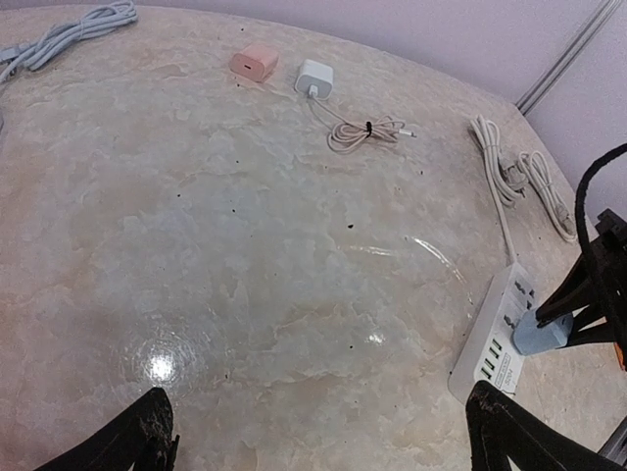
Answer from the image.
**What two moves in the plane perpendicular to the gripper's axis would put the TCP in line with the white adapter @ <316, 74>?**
0.1 inches to the right, 3.6 inches up

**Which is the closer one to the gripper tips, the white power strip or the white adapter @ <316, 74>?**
the white power strip

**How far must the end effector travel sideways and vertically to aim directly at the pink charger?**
2.5 inches to the left, 4.3 inches up

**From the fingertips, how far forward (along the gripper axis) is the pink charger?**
approximately 13.3 inches

